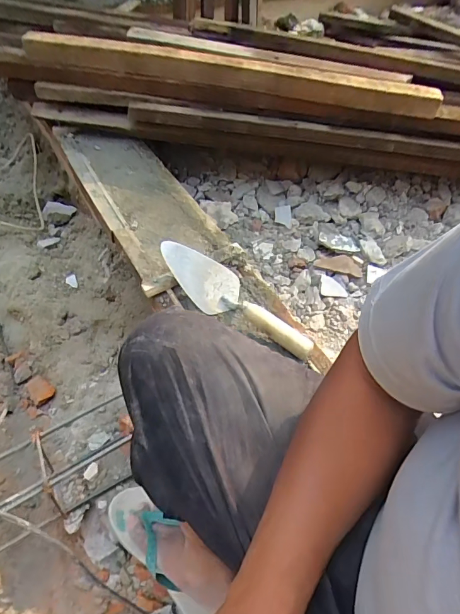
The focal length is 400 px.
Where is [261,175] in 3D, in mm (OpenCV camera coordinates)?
(90, -372, 1137)

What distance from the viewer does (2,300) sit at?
3.411ft

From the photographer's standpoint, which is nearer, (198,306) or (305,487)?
(305,487)

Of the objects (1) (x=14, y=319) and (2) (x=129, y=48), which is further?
(1) (x=14, y=319)

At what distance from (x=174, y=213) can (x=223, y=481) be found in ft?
2.02

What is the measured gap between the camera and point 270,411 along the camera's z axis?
1.347 ft

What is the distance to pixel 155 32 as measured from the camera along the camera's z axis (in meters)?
1.12

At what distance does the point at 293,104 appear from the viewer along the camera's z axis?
0.94 metres

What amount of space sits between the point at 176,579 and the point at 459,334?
1.987ft

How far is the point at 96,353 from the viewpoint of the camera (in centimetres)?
95.6

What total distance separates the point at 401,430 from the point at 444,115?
0.86m

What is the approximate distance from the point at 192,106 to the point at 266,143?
8.02 inches

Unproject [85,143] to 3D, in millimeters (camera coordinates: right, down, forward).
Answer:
(-358, -404, 993)

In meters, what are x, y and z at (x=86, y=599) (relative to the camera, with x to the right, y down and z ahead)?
(-0.260, 0.527, 0.725)

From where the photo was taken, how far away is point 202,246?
2.711ft

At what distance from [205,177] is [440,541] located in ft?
3.45

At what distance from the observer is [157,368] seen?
40.9cm

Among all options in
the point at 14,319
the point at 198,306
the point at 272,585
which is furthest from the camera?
the point at 14,319

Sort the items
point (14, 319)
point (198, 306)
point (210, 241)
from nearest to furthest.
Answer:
point (198, 306) → point (210, 241) → point (14, 319)

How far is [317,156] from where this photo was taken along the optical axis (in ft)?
3.36

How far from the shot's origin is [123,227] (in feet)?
2.75

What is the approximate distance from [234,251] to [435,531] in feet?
1.96
